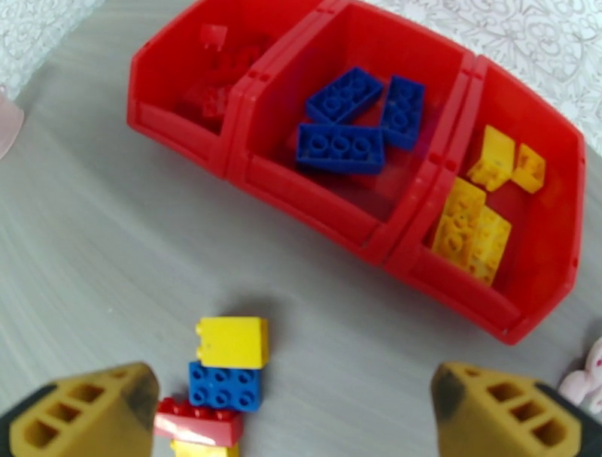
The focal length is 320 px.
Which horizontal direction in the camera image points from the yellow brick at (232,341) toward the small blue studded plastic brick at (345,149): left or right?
Right.
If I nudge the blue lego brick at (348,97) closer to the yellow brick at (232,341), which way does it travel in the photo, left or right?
Left.
